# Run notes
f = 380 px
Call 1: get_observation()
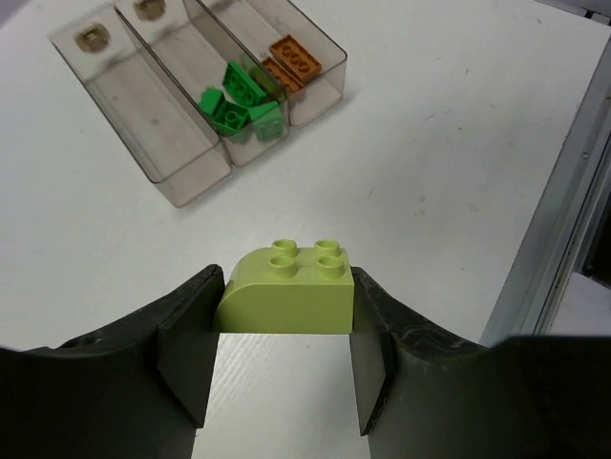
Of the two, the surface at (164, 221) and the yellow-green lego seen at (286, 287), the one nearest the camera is the yellow-green lego seen at (286, 287).
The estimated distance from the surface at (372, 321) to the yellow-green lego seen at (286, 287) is 0.03 m.
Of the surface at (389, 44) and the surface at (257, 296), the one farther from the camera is the surface at (389, 44).
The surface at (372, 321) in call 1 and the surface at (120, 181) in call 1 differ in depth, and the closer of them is the surface at (372, 321) in call 1.
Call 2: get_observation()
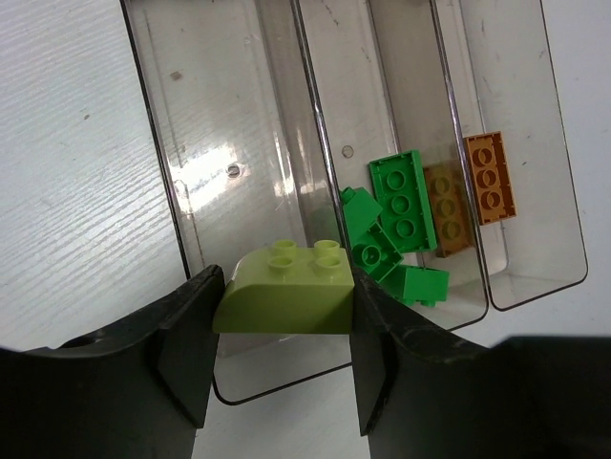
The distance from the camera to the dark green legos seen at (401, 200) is 0.25 m.
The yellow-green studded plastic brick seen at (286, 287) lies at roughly 0.13 m from the camera.
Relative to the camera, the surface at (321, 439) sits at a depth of 0.25 m.
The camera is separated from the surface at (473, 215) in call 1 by 0.38 m.
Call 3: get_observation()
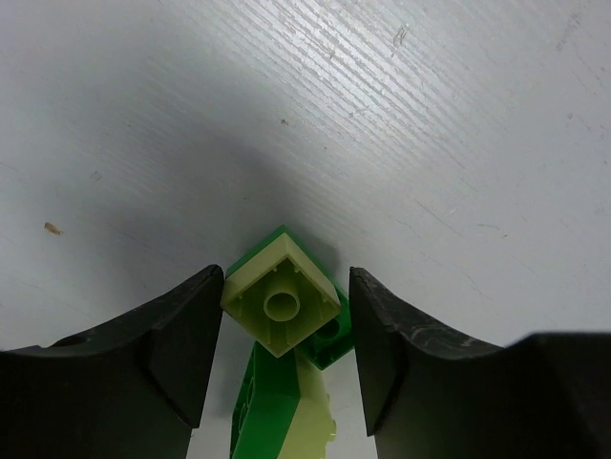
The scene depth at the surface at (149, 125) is 0.14 m.
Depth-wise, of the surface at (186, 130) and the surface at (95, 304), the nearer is the surface at (186, 130).
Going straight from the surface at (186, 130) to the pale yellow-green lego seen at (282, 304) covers 0.07 m.
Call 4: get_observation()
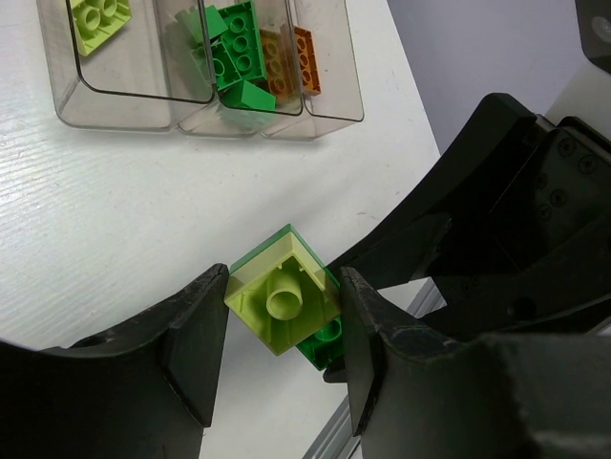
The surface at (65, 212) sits 0.23 m from the camera.
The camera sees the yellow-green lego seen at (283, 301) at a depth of 0.14 m.
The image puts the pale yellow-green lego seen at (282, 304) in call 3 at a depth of 0.14 m.
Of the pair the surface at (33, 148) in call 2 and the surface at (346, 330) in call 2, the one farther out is the surface at (33, 148) in call 2.
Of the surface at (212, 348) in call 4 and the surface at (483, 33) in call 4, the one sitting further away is the surface at (483, 33) in call 4.
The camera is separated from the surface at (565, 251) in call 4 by 0.12 m.
